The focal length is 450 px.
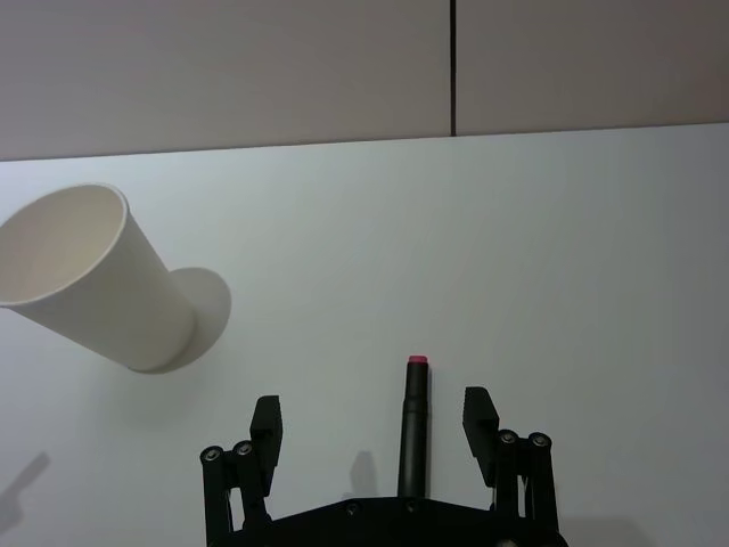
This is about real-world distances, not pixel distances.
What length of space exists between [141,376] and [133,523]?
0.313 ft

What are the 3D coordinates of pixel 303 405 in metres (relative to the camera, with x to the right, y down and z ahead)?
(-0.037, 0.083, 0.284)

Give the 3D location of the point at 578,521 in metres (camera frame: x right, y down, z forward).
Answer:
(0.110, 0.126, 0.226)

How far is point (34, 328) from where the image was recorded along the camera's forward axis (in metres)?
0.358

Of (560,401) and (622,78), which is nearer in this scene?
(560,401)

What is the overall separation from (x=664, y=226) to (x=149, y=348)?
366 millimetres

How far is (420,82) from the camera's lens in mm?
370

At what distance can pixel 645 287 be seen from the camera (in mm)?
293

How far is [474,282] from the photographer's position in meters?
0.316

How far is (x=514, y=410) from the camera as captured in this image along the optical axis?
0.262 meters

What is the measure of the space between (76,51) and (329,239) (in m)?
0.271

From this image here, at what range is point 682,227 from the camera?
0.314 metres

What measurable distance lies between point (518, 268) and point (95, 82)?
400 mm

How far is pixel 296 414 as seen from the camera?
281mm

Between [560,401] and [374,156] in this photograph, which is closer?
[560,401]

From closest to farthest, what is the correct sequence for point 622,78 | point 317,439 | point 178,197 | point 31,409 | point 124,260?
point 124,260, point 317,439, point 31,409, point 622,78, point 178,197

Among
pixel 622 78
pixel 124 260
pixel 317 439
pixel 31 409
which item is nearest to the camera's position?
pixel 124 260

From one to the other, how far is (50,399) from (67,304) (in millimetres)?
134

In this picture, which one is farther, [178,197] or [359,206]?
[178,197]

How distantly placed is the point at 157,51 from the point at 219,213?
0.142 meters

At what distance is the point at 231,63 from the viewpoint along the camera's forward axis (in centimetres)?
37.4

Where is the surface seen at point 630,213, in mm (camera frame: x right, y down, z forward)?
(197, -45, 328)

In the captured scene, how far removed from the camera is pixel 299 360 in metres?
0.303
